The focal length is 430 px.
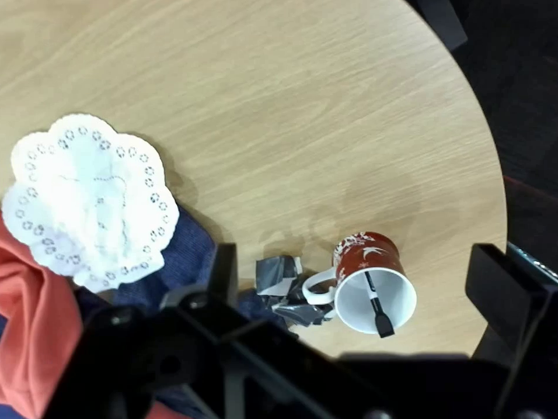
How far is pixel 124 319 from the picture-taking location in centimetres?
10.4

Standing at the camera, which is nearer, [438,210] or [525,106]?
[438,210]

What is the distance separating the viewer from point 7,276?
21.91 inches

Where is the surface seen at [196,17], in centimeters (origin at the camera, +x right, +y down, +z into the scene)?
(-9.1, -21.0, 47.0)

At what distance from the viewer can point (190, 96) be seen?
1.659 feet

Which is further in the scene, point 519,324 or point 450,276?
point 450,276

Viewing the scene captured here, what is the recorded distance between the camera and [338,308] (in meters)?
0.52

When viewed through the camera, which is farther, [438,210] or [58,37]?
[438,210]

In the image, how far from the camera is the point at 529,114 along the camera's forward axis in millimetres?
1195

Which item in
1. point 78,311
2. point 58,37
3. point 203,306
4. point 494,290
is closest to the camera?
point 203,306

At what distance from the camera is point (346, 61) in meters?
0.48

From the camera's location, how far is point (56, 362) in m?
0.54

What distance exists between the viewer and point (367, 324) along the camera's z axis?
1.728 feet

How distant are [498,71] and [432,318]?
83.2 centimetres

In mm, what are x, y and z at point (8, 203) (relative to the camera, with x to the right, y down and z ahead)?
(-348, -8, 544)

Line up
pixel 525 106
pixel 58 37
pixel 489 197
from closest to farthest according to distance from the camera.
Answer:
pixel 58 37, pixel 489 197, pixel 525 106

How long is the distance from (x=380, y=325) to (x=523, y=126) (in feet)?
3.17

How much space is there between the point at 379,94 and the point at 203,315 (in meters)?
0.44

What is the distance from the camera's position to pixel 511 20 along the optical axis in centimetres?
111.0

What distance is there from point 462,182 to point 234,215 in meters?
0.29

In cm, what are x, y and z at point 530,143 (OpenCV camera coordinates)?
(70.9, -18.6, 122.7)

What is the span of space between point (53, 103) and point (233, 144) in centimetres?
22.2

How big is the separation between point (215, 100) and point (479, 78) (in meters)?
0.92
